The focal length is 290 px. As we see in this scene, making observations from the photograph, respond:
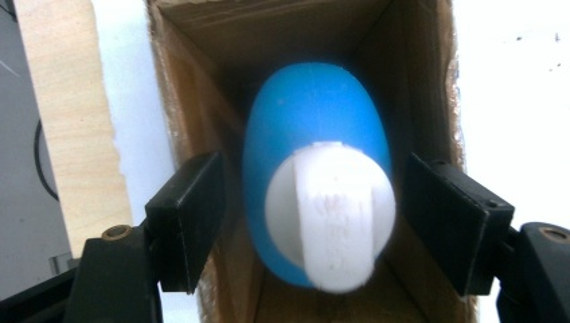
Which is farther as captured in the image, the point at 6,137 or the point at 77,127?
the point at 6,137

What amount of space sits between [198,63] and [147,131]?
0.17 meters

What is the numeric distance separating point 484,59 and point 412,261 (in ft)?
0.68

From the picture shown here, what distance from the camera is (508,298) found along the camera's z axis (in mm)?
64

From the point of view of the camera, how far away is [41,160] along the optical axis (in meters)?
0.97

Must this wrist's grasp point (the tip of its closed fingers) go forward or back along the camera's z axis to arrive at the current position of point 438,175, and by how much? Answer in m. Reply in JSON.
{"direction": "back", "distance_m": 0.034}

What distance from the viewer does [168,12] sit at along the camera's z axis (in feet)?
0.33

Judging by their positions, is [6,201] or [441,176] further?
[6,201]

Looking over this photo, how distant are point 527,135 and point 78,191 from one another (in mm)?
426

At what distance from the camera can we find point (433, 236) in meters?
0.08

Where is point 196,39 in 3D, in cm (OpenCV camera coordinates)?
(-3.8, -5.2, 12.4)

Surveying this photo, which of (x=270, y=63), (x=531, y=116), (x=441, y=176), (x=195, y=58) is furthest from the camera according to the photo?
(x=531, y=116)

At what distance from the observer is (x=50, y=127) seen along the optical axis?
286 millimetres

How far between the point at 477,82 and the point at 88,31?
0.36 m

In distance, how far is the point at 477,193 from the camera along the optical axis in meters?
0.07

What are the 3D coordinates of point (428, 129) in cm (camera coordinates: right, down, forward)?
(5.5, -1.2, 11.2)

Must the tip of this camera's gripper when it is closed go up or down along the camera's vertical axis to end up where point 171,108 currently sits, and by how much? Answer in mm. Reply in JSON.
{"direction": "up", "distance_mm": 26}

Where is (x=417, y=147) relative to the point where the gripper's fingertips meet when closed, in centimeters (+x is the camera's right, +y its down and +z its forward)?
(4.5, -1.3, 0.6)

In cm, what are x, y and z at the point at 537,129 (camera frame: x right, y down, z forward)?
(22.3, -2.8, 25.6)

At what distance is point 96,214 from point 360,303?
268 mm

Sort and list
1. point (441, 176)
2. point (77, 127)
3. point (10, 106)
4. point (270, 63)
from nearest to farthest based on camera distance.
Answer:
point (441, 176)
point (270, 63)
point (77, 127)
point (10, 106)

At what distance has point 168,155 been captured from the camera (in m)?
0.27

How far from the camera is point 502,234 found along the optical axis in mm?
66

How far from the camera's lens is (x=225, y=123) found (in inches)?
6.28

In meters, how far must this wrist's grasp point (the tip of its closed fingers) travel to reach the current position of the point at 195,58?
0.07

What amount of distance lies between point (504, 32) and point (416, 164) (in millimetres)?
248

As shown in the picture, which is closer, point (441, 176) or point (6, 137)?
point (441, 176)
